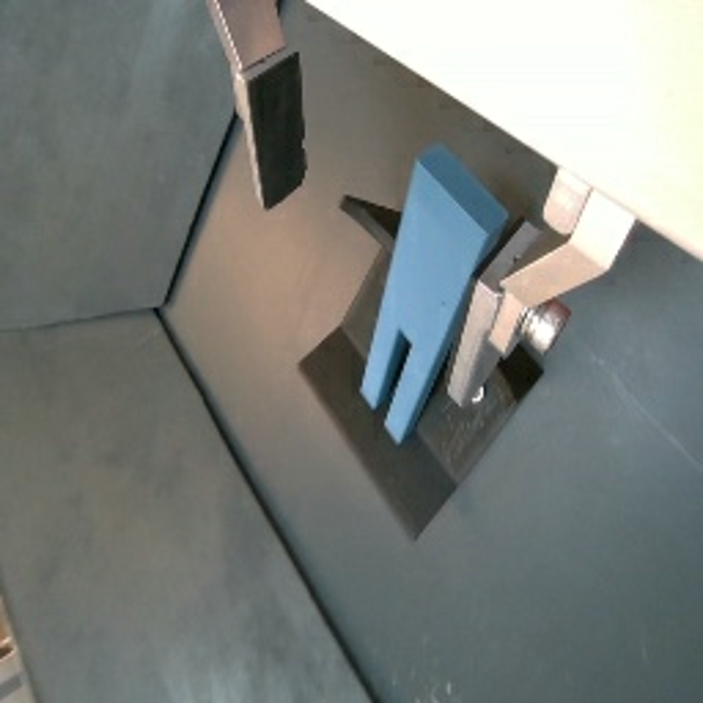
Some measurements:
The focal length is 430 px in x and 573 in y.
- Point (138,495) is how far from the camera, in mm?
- Around 384 mm
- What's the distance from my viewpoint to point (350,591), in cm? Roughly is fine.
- Around 34 cm
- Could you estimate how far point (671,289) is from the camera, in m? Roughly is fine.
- Around 0.22 m
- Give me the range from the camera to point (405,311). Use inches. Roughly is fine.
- Around 9 in
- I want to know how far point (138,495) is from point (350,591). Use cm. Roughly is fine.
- Around 20 cm
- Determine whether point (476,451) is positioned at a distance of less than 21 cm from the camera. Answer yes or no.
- No
